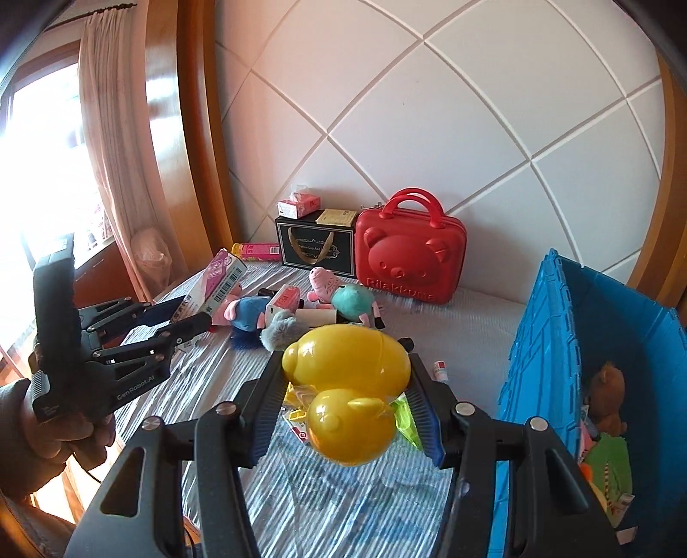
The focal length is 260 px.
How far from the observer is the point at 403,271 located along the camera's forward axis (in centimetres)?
68.2

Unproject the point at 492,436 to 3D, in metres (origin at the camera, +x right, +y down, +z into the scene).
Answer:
(0.045, 0.044, 0.062)

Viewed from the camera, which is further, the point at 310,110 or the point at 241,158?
the point at 241,158

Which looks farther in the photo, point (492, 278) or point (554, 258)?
point (492, 278)

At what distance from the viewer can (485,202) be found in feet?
2.10

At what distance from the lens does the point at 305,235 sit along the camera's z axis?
81.9 centimetres

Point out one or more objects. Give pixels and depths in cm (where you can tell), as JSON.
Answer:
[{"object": "red bear-faced hard case", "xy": [408, 253], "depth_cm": 65.1}, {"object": "striped bedcover", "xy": [344, 494], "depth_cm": 36.0}, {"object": "yellow plastic duck-headed shoehorn", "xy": [344, 382], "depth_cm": 9.6}, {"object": "black gift box", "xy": [314, 247], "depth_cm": 83.9}, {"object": "brown plush bear", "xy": [608, 399]}, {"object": "blue ribbed plastic crate", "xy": [541, 344], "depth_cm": 28.2}]

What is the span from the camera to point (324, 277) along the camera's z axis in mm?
656

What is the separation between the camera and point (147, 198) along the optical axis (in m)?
1.38

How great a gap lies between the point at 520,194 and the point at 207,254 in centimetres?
126.2

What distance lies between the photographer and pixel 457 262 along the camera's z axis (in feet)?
2.06

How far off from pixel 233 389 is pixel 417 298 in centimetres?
54.5

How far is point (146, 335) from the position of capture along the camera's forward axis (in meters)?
0.67

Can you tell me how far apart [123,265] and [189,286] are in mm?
1061

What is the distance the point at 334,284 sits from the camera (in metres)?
0.67

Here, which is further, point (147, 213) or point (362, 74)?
point (147, 213)

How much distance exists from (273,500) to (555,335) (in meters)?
0.51

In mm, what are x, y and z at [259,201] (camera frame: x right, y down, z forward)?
(-341, -371, 1005)
